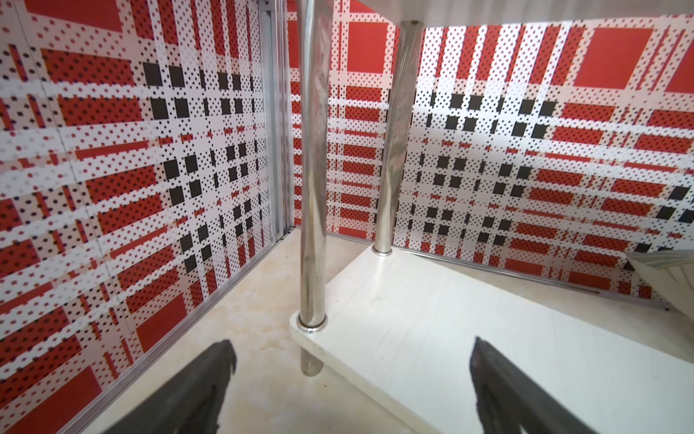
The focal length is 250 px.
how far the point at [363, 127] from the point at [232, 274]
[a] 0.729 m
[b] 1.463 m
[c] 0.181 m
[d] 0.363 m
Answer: d
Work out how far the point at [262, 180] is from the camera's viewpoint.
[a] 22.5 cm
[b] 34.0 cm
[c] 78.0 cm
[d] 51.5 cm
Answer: d
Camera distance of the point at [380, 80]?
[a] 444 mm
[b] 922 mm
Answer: a
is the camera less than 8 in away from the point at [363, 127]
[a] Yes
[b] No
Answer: b
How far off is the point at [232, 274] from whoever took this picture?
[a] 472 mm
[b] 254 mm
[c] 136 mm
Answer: a
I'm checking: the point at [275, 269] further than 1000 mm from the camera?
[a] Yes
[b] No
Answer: b
